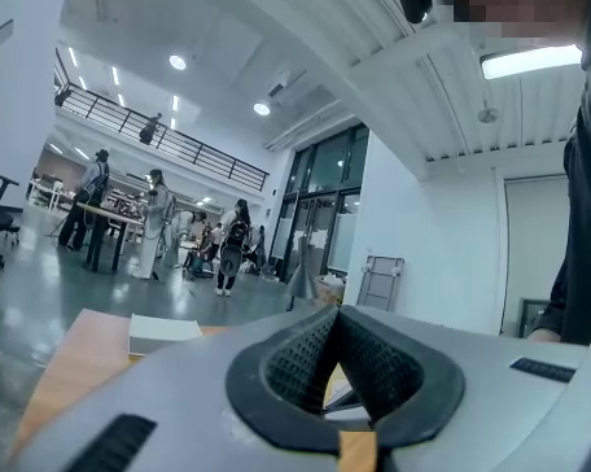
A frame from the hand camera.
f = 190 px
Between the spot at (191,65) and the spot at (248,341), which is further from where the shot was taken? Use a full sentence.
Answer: Of the spot at (248,341) and the spot at (191,65), the one farther from the camera is the spot at (191,65).
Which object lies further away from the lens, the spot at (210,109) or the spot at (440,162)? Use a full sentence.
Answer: Measured from the camera, the farther of the spot at (210,109) and the spot at (440,162) is the spot at (210,109).
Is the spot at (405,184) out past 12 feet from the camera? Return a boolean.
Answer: False
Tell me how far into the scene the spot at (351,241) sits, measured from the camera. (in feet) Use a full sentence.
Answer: The camera's distance to the spot at (351,241) comes out to 12.5 feet.
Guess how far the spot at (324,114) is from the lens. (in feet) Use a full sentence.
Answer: The camera sees the spot at (324,114) at a depth of 13.4 feet.
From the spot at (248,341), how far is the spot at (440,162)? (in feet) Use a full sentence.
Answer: The straight-line distance between the spot at (248,341) and the spot at (440,162) is 11.0 feet.
